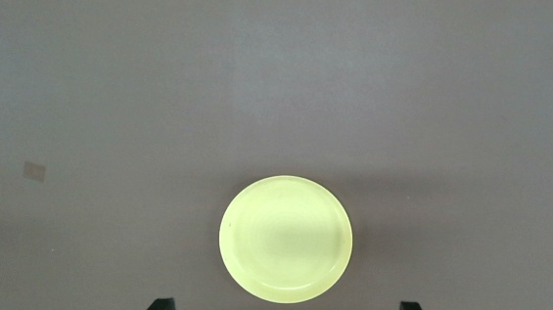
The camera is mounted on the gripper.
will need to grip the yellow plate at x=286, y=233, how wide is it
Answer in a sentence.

Measured across, the yellow plate at x=286, y=233 comes to 18.4 centimeters.

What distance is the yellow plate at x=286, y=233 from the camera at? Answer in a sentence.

The yellow plate at x=286, y=233 sits 54.0 centimeters from the camera.

